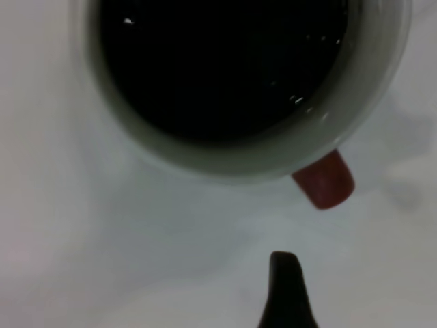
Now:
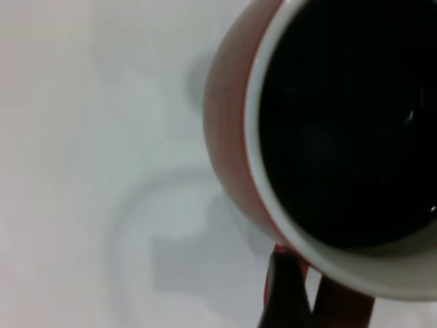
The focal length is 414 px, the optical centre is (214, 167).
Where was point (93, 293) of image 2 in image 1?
out of view
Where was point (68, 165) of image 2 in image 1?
out of view
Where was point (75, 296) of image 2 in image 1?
out of view
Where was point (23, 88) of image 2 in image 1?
out of view
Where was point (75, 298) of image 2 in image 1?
out of view
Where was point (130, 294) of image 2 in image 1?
out of view
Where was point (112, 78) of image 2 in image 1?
out of view
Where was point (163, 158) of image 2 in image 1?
out of view
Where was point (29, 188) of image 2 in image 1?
out of view
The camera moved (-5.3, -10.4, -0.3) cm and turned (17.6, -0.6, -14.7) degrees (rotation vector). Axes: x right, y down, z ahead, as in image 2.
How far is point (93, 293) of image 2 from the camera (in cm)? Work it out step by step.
In image 1: out of view, so can't triangulate
Estimated depth ~ 19.8 cm
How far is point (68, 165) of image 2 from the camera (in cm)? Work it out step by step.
In image 1: out of view, so can't triangulate
Estimated depth ~ 18.9 cm
